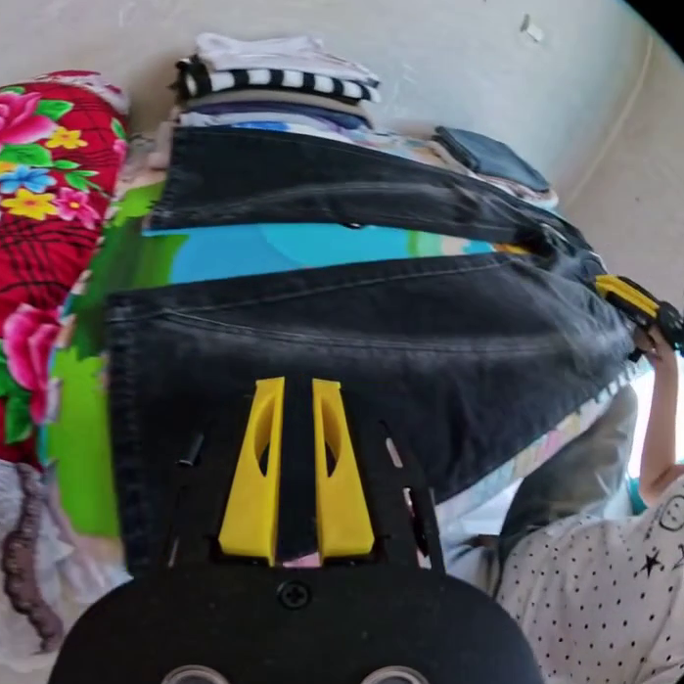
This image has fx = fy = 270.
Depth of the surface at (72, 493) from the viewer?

0.152 m

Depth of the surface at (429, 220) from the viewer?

0.552 m

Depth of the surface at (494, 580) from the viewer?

0.356 m

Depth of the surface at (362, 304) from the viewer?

0.358 m

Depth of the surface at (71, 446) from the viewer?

0.171 m

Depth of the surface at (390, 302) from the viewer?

0.375 m

